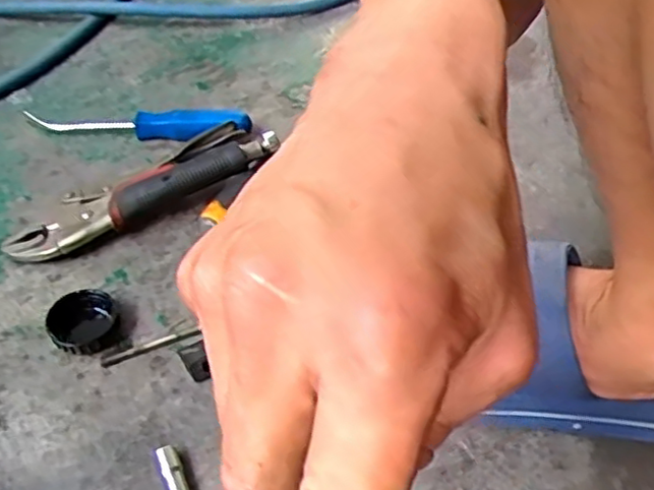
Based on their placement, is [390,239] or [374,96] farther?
[374,96]

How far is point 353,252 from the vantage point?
0.137 meters

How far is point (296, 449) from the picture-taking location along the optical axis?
14.8 cm

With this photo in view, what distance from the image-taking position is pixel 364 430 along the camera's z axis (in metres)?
0.130

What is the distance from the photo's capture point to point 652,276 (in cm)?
32.0

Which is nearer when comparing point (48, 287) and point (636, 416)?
point (636, 416)

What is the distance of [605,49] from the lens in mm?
201

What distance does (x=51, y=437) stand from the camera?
1.351 feet

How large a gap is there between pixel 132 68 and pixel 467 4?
0.541 metres

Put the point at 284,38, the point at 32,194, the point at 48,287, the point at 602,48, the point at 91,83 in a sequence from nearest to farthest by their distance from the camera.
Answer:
the point at 602,48
the point at 48,287
the point at 32,194
the point at 91,83
the point at 284,38

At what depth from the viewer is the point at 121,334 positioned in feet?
1.515

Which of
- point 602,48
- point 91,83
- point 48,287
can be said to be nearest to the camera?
point 602,48

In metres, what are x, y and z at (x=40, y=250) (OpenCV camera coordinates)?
(-0.206, 0.004, 0.490)

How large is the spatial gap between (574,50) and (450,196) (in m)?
0.097

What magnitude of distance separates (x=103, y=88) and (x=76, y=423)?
35.2 centimetres

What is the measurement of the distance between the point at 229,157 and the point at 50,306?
0.569 ft

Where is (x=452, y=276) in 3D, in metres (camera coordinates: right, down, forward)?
(0.026, 0.006, 0.136)

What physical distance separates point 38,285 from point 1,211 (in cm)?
8.2

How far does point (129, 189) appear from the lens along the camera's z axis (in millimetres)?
508

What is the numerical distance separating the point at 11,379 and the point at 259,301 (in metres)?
0.363

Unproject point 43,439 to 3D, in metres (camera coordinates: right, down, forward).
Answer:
(-0.171, 0.117, 0.411)

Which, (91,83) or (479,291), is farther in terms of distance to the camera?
(91,83)

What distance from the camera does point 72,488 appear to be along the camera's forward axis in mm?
392
